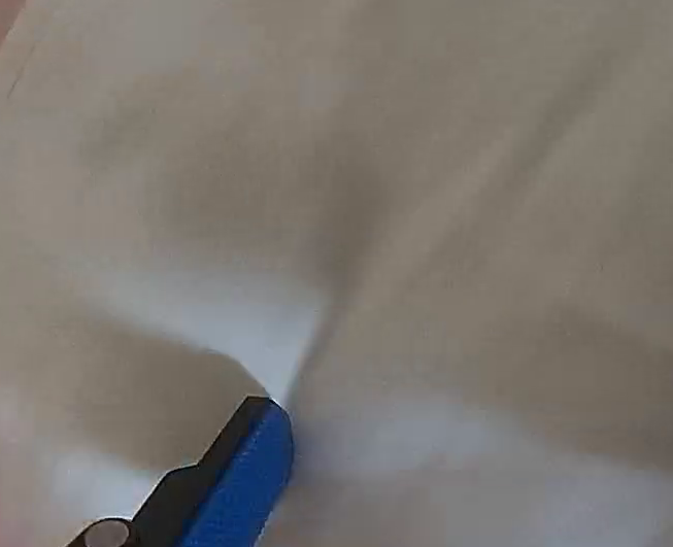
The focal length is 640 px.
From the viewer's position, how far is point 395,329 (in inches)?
4.69

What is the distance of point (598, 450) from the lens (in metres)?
0.10

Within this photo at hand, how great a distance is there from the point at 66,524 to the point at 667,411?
13.3 centimetres

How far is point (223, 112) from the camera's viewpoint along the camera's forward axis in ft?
0.45

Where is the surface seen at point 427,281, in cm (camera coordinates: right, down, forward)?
(1.7, 0.2, 11.9)

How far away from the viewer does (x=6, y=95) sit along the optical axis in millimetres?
161

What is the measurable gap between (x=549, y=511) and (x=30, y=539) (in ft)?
0.40

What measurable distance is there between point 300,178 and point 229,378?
0.04 metres

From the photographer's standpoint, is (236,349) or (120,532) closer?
(120,532)

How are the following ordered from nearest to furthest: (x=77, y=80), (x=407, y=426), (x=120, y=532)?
(x=120, y=532) < (x=407, y=426) < (x=77, y=80)

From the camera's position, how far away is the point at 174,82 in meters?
0.14

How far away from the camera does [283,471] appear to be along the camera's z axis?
11.6 centimetres

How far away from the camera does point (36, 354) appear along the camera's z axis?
0.14 m

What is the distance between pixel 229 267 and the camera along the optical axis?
5.15 inches

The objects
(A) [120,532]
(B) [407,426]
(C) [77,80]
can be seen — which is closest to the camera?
(A) [120,532]

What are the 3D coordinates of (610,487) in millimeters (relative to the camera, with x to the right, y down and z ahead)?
(48, 40, 103)

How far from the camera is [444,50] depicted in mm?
126

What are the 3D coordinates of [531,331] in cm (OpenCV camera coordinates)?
(3.5, 1.1, 11.2)

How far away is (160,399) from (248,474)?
0.04 metres

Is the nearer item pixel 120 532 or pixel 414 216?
pixel 120 532

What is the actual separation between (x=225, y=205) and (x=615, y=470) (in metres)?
0.09
